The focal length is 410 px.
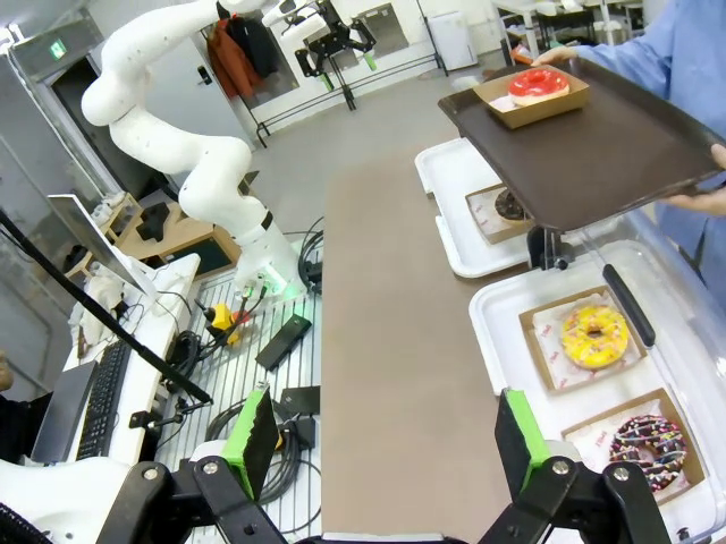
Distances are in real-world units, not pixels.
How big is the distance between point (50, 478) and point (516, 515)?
0.903 m

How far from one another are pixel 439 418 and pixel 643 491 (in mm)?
468

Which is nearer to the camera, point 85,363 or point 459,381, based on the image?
point 459,381

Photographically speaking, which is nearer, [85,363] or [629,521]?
[629,521]

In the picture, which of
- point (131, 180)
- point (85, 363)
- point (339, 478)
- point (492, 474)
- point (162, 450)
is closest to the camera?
point (492, 474)

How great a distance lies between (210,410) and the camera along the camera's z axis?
86.8 cm

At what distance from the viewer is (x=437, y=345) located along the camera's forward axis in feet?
1.987

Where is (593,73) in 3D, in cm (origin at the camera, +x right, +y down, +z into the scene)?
(36.9, -33.3, 52.6)

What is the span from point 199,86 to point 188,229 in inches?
59.67

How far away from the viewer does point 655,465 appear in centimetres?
32.2

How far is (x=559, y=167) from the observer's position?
0.423m

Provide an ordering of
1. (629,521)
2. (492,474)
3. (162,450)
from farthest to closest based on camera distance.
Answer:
(162,450) → (492,474) → (629,521)

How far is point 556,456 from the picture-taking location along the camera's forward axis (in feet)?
0.305

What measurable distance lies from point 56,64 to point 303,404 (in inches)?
150.95

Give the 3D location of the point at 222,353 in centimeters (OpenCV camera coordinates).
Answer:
(-36.0, 18.5, 99.7)

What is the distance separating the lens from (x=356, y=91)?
13.261 ft

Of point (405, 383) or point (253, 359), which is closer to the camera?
point (405, 383)

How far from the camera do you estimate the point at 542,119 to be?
19.90 inches

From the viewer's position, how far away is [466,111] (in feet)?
1.971

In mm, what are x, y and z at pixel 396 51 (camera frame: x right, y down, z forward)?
(334, -2345, 3743)

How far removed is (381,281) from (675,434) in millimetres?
542

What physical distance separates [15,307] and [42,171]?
127.8 cm

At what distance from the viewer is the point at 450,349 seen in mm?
589
